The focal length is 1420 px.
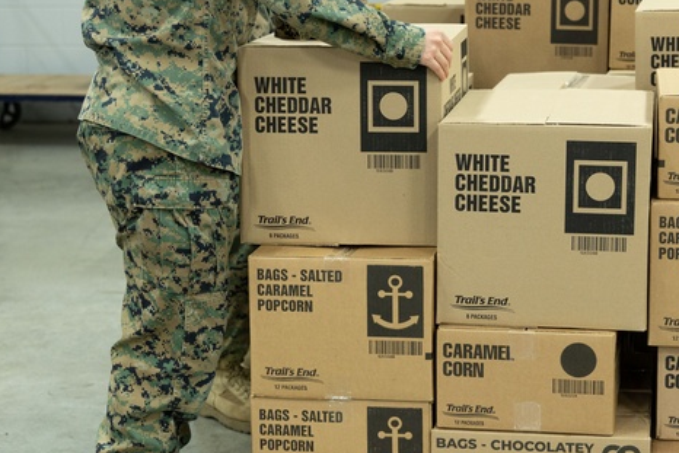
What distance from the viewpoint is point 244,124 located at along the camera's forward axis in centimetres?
270

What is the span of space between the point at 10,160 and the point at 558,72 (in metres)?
4.49

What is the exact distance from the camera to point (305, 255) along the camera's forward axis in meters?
2.68

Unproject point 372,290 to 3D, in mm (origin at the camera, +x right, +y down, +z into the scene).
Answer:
(61, 119, 2638)

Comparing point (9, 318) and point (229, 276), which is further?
point (9, 318)

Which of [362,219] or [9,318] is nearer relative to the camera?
[362,219]

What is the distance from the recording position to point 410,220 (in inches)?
105

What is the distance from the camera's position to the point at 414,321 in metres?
2.64

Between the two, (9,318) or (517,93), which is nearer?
(517,93)

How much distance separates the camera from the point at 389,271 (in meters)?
2.62

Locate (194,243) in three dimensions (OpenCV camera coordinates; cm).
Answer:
(-27, 3, 262)

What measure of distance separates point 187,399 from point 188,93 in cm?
61

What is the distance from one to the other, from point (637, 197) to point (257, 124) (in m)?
0.73

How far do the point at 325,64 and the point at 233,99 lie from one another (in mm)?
184

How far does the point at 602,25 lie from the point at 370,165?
3.21ft

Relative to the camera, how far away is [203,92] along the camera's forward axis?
258 centimetres

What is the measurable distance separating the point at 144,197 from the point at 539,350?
0.77 m

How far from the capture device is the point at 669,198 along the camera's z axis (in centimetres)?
255

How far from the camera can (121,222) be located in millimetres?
2644

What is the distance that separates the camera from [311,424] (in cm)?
274

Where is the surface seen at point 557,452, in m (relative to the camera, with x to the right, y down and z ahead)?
(0.41, 0.42, 2.65)
